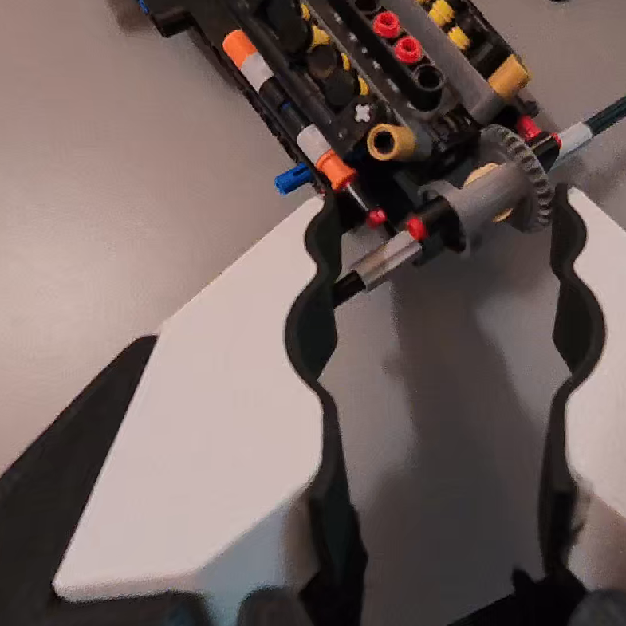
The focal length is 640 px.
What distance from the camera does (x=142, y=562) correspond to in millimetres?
70

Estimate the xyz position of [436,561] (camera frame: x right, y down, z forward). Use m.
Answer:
(0.035, 0.065, 0.174)

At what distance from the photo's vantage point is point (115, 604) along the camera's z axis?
68 millimetres

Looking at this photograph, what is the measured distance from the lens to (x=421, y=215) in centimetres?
13.4

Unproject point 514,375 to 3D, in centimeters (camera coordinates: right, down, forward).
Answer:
(5.9, 1.7, 17.6)

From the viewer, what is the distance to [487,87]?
0.455ft

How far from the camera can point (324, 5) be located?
14.5 centimetres

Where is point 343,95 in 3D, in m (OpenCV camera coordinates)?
(0.008, -0.050, 0.144)

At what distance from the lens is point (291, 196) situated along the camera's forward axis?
19.0cm

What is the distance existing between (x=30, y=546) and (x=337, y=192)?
0.09m

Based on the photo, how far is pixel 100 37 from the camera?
0.663 feet

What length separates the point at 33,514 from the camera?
0.08m

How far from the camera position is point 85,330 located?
0.19 m
